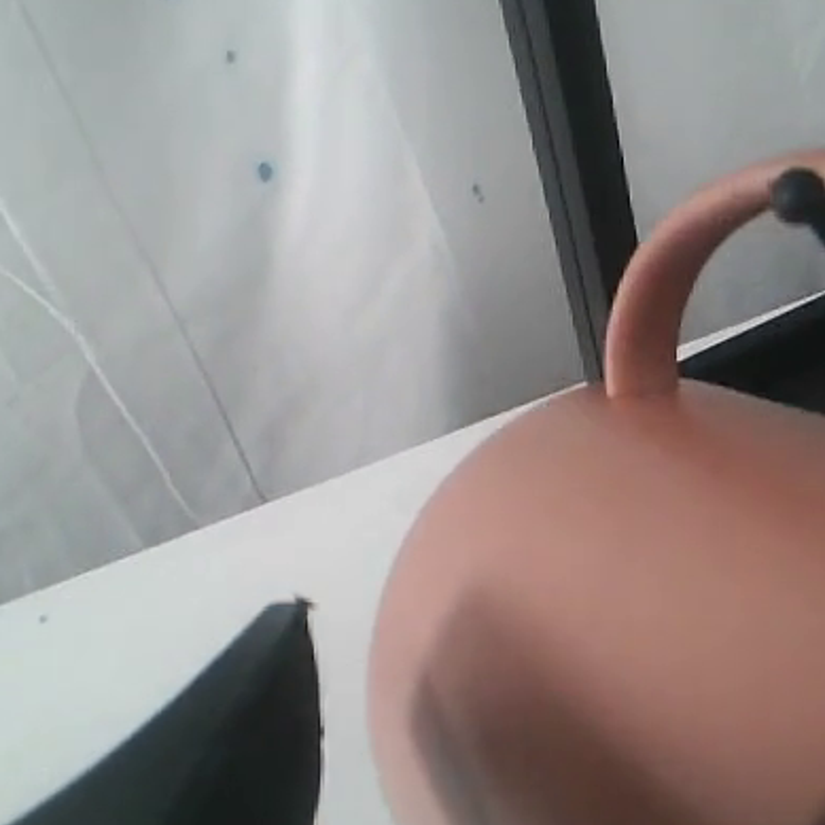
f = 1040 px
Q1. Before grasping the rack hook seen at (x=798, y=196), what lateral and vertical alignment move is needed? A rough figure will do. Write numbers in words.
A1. Three centimetres to the right; five centimetres up.

